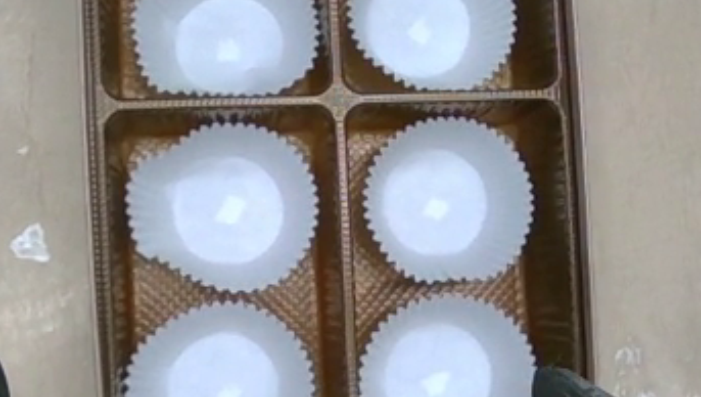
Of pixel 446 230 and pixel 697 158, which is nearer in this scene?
pixel 446 230

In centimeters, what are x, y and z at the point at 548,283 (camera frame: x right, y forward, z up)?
(8.5, 38.5, -3.7)

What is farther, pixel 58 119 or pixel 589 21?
pixel 589 21

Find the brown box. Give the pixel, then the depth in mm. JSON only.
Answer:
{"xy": [565, 150], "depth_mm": 374}

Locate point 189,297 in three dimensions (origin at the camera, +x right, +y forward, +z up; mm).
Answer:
(-69, 369, -42)

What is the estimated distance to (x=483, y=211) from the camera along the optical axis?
0.392m

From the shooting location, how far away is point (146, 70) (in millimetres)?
367

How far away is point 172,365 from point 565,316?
0.546 ft

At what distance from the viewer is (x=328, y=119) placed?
365 millimetres

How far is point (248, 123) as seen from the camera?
0.371 m

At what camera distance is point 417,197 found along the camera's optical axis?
15.30 inches

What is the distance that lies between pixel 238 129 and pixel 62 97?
3.41 inches

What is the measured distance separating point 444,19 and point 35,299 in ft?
0.723

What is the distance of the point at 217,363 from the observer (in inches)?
14.52

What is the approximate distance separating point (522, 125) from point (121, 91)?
0.173m

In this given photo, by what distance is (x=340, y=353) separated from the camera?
0.369 metres

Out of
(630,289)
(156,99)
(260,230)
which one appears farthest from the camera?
(630,289)

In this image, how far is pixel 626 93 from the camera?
0.433 metres
